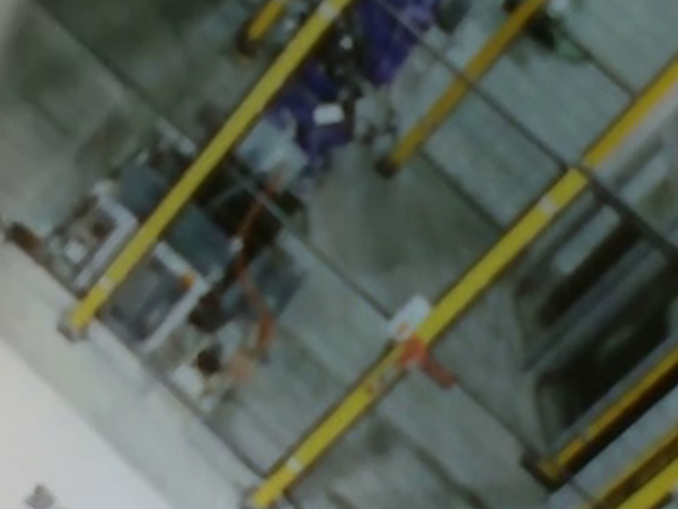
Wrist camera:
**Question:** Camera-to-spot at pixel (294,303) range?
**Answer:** 126 mm.

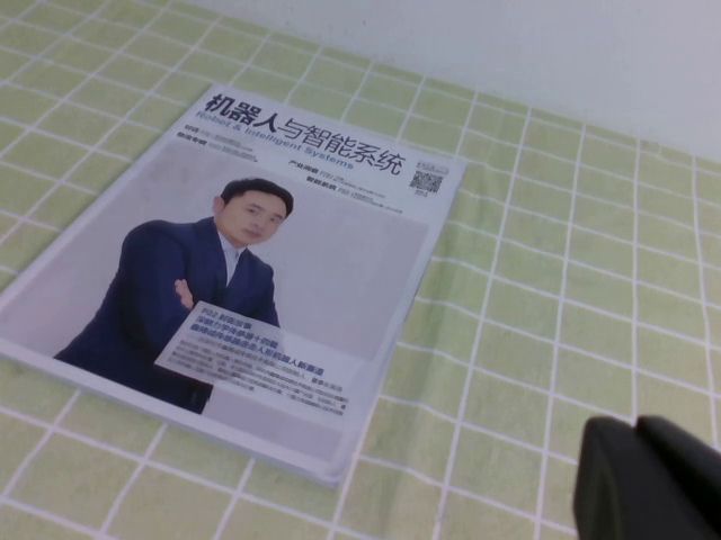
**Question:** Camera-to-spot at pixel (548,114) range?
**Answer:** 592 mm.

